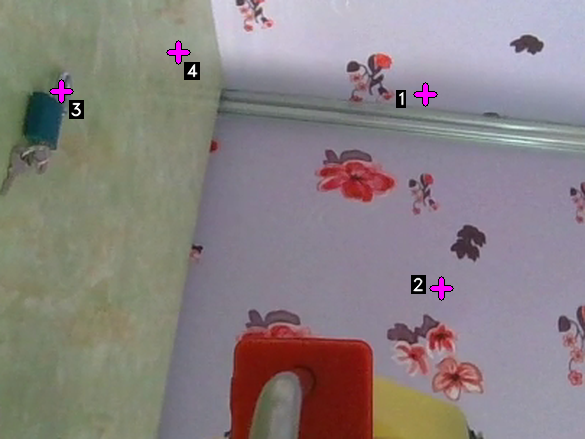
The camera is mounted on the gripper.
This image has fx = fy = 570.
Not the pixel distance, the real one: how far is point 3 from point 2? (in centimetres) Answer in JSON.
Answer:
{"answer_cm": 60.2}
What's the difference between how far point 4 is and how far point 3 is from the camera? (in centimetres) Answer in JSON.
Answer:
{"answer_cm": 25.7}
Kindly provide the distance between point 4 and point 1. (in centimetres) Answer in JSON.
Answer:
{"answer_cm": 40.1}
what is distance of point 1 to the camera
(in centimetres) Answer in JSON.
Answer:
{"answer_cm": 84.7}
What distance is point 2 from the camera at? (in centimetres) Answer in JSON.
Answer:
{"answer_cm": 79.9}
